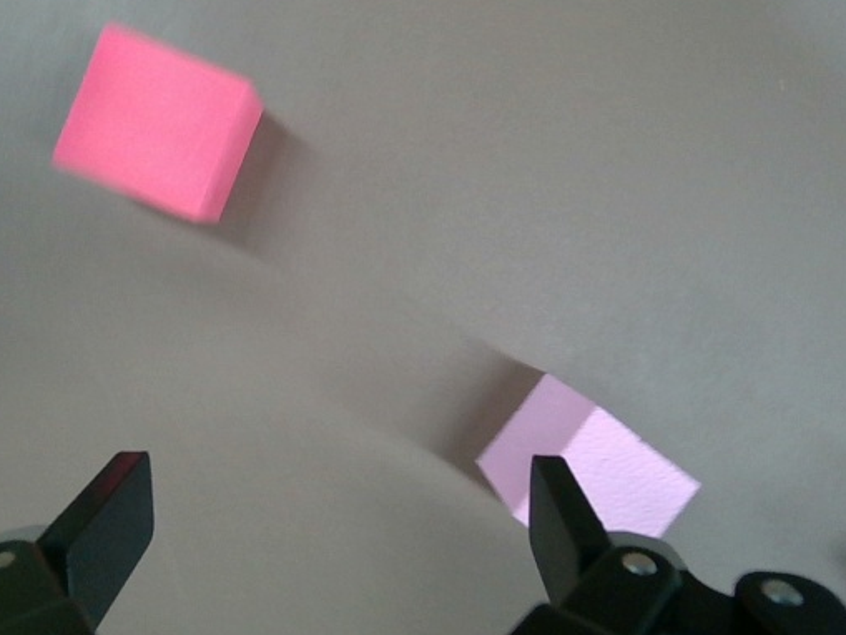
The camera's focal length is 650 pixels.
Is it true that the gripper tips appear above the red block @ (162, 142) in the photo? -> No.
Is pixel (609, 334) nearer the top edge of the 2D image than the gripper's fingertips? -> Yes.
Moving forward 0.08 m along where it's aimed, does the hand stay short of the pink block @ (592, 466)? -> yes
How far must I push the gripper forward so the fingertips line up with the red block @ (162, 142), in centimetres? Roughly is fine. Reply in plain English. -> The along-axis distance from the fingertips to the red block @ (162, 142) works out to 10 cm.
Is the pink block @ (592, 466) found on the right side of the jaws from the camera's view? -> yes
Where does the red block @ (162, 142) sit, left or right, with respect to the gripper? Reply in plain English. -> To line up with the red block @ (162, 142), the gripper must shift left.
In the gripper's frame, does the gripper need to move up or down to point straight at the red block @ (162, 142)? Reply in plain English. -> In the gripper's own frame, the vertical direction toward the red block @ (162, 142) is up.
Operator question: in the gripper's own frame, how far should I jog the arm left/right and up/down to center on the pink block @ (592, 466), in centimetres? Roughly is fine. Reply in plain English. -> The in-plane displacement from the gripper axis to the pink block @ (592, 466) amounts to 10 cm right and 4 cm down.
